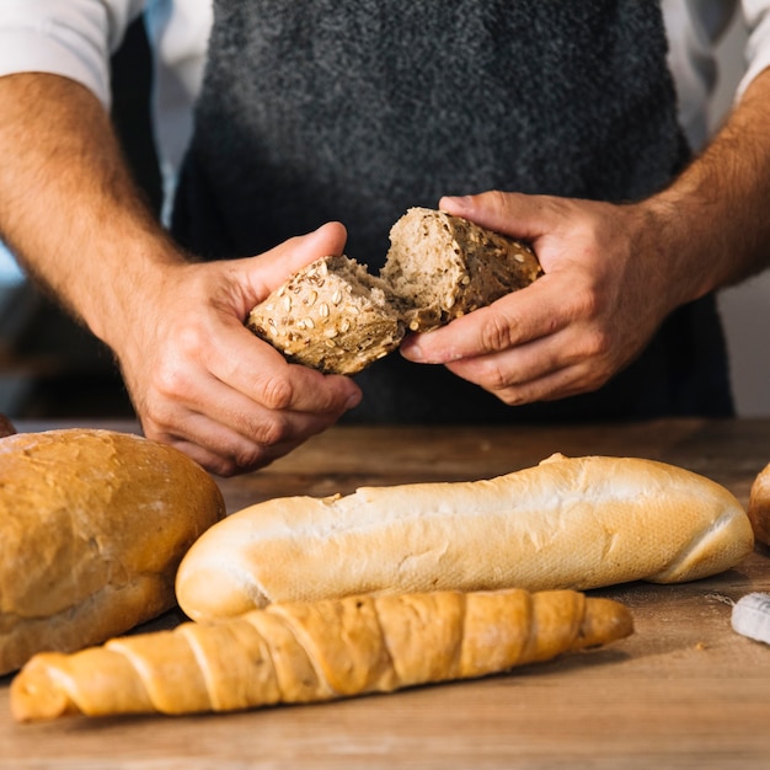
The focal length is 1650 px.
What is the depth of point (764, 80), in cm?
114.5
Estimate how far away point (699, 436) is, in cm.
118.3
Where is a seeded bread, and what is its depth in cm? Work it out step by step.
Position in the image: (391, 299)
Edges: (258, 336), (524, 245)
Apparent span = √((524 − 258)² + (336 − 245)²) = 281 px
Actual span ≈ 15.5 cm
Distance = focal length × actual span / apparent span = 1650 × 15.5 / 281 = 91.0 cm
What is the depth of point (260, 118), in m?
1.160
